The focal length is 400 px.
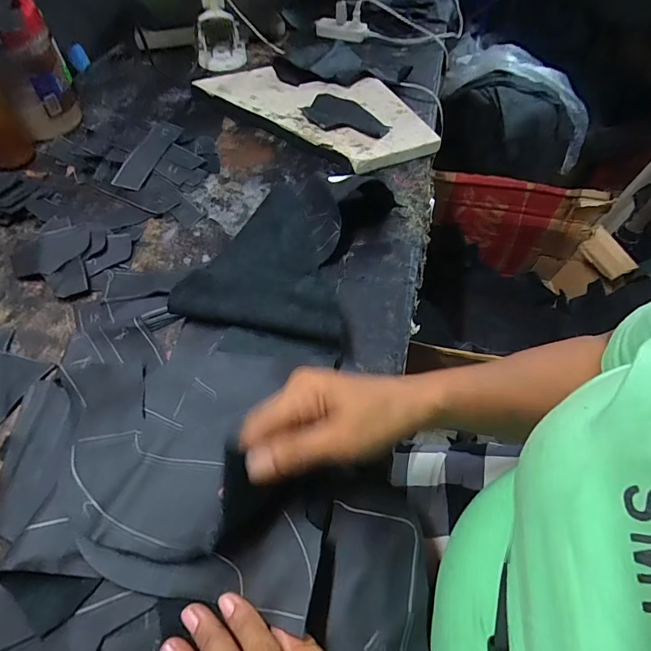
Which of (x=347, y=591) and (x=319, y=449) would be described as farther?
(x=347, y=591)

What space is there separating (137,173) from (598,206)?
0.711m

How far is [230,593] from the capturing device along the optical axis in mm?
240

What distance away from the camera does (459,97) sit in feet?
3.449

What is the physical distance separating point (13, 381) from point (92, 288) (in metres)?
0.112

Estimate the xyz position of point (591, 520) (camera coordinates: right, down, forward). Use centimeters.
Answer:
(10.7, 7.8, 16.0)

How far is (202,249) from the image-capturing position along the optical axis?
1.475 feet

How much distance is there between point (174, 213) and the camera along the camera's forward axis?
0.480 meters

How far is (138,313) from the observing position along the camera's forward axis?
1.256ft

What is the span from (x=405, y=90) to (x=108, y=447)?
2.159 ft

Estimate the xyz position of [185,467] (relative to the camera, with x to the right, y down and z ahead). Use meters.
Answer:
(-0.102, 0.104, 0.290)

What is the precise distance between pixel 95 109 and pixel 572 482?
2.563 feet

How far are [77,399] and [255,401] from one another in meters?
0.151

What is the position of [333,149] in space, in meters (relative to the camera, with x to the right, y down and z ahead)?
(0.011, -0.238, 0.538)

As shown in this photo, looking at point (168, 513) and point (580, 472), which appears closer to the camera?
point (580, 472)

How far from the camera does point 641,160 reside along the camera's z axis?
168.0 centimetres

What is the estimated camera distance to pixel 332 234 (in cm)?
43.5

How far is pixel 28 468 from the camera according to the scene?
30.6cm

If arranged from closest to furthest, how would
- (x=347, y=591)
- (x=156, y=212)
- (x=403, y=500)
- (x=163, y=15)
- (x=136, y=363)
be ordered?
(x=347, y=591), (x=403, y=500), (x=136, y=363), (x=156, y=212), (x=163, y=15)

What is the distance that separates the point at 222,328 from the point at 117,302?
12.1 cm

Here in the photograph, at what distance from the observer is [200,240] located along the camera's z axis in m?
0.461

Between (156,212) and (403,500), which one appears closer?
(403,500)

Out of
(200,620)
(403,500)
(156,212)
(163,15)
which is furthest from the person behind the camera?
(163,15)
